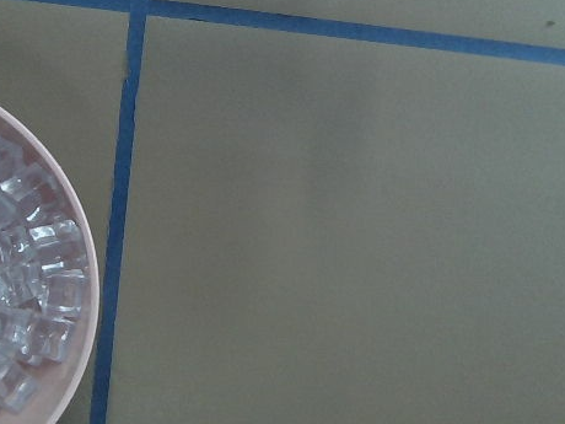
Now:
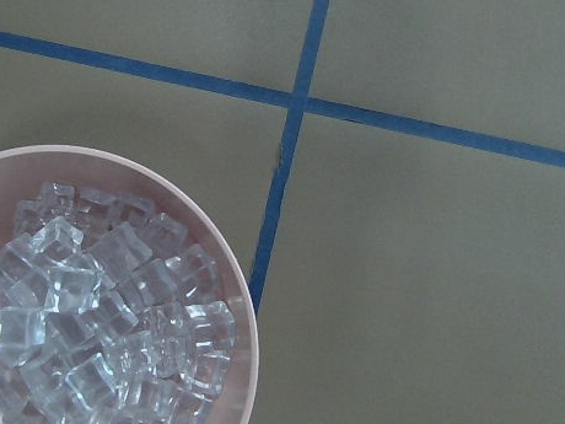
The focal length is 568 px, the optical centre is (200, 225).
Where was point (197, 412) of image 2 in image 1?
[63, 336]
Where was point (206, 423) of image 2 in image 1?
[70, 346]
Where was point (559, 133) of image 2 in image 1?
[407, 11]
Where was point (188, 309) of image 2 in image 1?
[33, 231]
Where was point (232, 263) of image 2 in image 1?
[57, 171]
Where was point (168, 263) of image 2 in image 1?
[4, 186]
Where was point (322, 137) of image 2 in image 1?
[168, 39]
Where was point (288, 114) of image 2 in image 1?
[130, 19]
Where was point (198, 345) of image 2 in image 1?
[46, 268]
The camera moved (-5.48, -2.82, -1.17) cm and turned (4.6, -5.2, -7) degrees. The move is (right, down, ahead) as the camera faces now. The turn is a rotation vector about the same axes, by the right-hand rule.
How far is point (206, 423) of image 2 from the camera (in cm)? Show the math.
Match in image 1: (70, 346)
Lens distortion: small
Without the rotation = (70, 346) rotated by (-4.6, 5.2, 7) degrees = (105, 378)
Disparity in x = 105 - 206 = -101 px
Pixels from centre = 105 - 200 = -95 px
Depth = (focal length · move right - pixels from centre · move ahead) / disparity = (568 · (-5.48) - (-95) · (-1.17)) / (-101) = (-3112.64 - 111.15) / (-101) = -3223.79 / (-101) = 31.9 cm
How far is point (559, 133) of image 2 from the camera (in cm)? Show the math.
Match in image 1: (407, 11)
Lens distortion: small
Without the rotation = (407, 11) rotated by (-4.6, 5.2, 7) degrees = (484, 84)
Disparity in x = 484 - 559 = -75 px
Pixels from centre = 484 - 200 = 284 px
Depth = (focal length · move right - pixels from centre · move ahead) / disparity = (568 · (-5.48) - 284 · (-1.17)) / (-75) = (-3112.64 - (-332.28)) / (-75) = -2780.36 / (-75) = 37.1 cm
